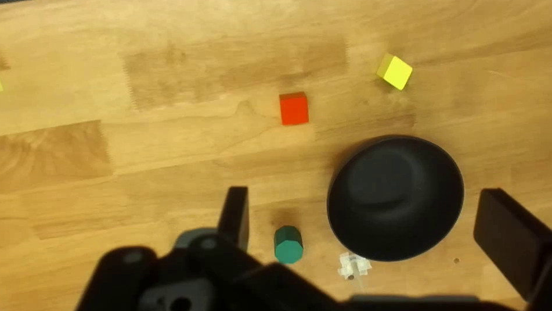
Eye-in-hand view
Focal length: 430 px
How far is the orange-red cube at (295,109) located from the yellow cube at (397,71)?
12.8 centimeters
what depth is the green faceted block at (288,245) at
56.9 centimeters
Tell me the distance from the camera to the yellow cube at (397,71).
49.7 centimeters
Based on this photo, what's the distance between the green faceted block at (288,245) and point (11,283)?
40.9 centimeters
camera to the orange-red cube at (295,109) distance pls
52.6 centimeters
Estimate the distance between the camera and point (293,64).
52.4 centimeters
Who is nearer to the camera, point (389,61) or point (291,194)?
point (389,61)
